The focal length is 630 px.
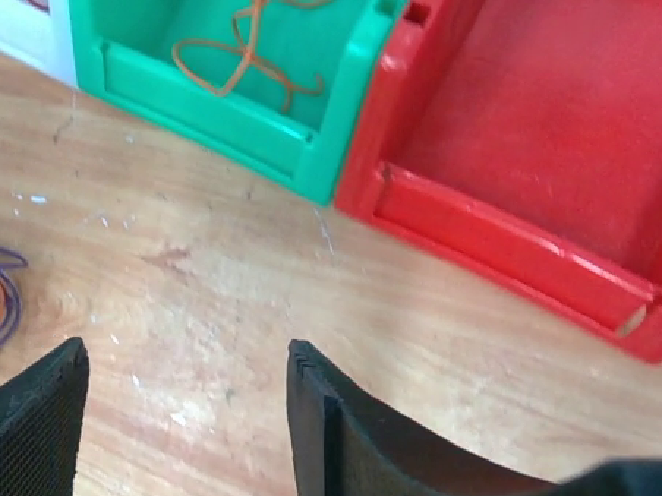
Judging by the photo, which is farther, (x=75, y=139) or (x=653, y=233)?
(x=75, y=139)

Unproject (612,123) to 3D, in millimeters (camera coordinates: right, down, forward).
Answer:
(105, -47, 264)

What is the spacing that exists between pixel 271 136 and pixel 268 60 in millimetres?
62

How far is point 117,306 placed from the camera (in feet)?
0.907

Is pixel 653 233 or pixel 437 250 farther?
pixel 653 233

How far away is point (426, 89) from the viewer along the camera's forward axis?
24.4cm

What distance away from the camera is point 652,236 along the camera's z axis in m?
0.257

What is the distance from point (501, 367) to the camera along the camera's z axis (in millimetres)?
258

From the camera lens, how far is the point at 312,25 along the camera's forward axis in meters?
0.282

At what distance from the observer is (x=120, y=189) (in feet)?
0.931

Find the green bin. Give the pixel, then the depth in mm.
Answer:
(243, 31), 284 mm

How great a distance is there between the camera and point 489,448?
254 millimetres

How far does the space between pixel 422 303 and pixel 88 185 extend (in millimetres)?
161

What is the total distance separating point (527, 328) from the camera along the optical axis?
0.259 meters

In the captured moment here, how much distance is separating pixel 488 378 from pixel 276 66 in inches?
6.18

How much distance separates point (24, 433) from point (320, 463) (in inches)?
1.75

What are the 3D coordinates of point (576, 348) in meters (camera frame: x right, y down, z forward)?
(0.090, 0.039, 0.256)
